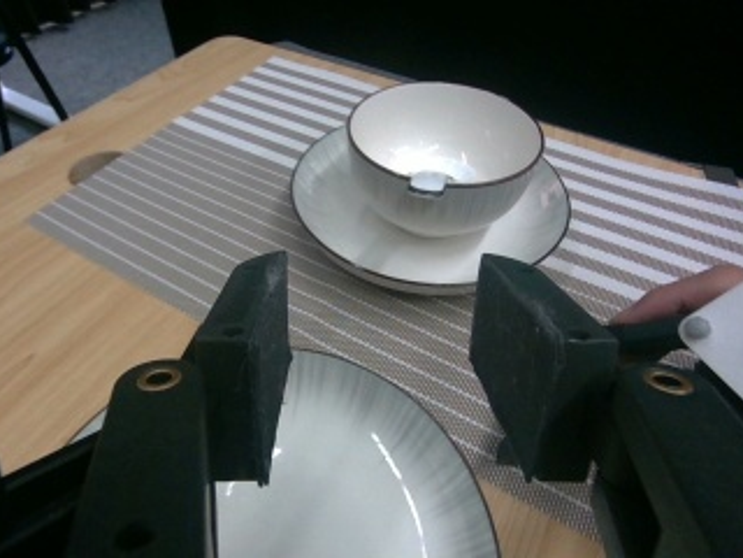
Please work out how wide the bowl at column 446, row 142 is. approximately 4.2 inches
